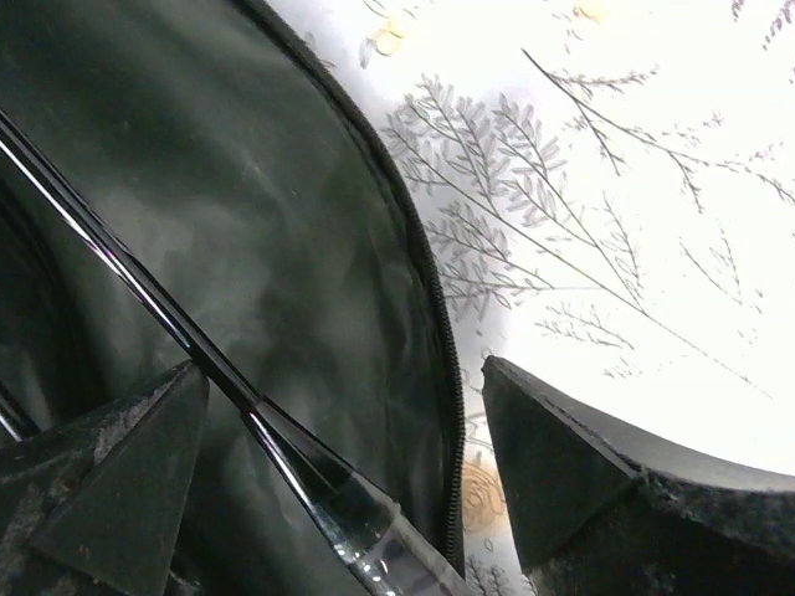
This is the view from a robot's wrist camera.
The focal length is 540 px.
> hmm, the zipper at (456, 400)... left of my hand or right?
right
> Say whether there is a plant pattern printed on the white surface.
Yes, there is.
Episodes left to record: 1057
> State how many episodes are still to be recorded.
1057 episodes
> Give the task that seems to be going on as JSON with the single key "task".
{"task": "putting a long, thin item into an open dark case or taking it out"}
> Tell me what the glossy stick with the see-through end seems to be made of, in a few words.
Plastic, by the look of it
